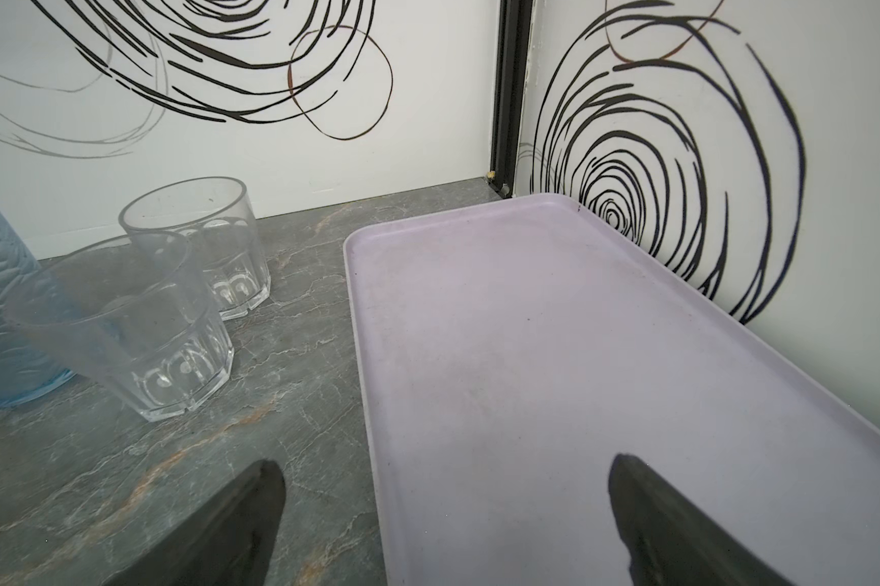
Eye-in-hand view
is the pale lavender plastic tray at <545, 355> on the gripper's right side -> yes
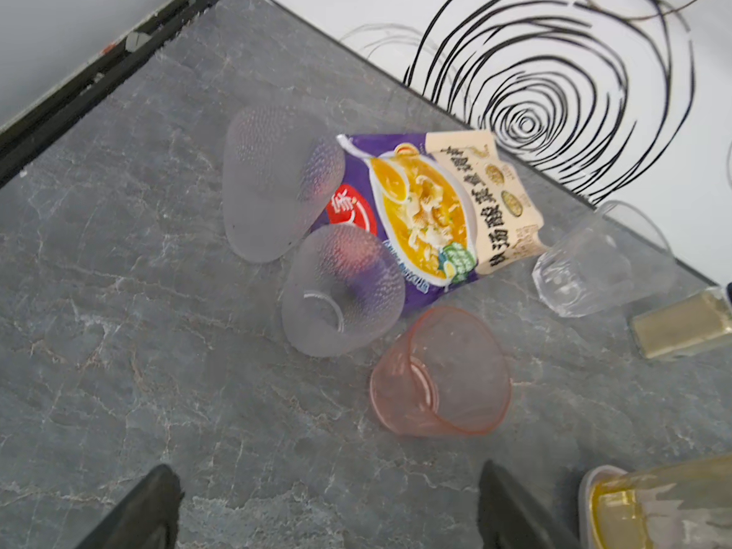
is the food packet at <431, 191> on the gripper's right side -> yes
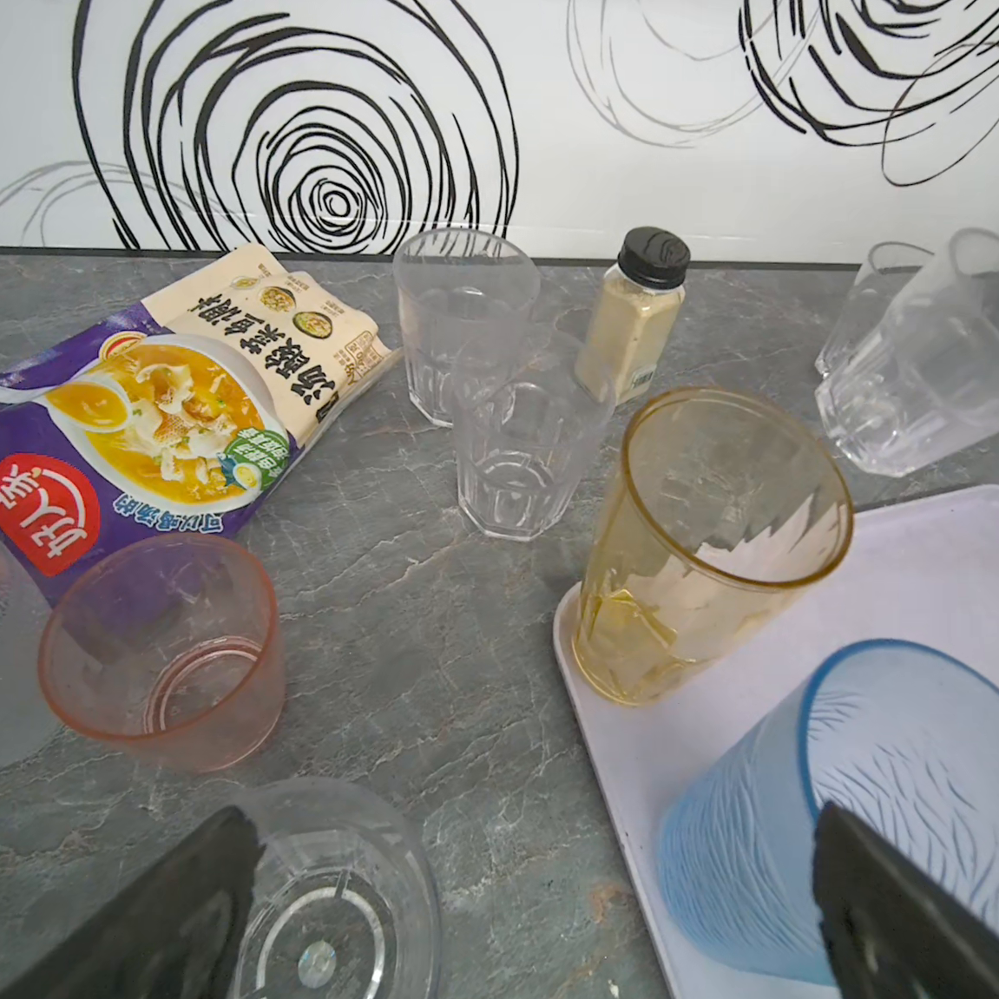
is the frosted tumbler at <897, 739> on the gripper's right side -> yes
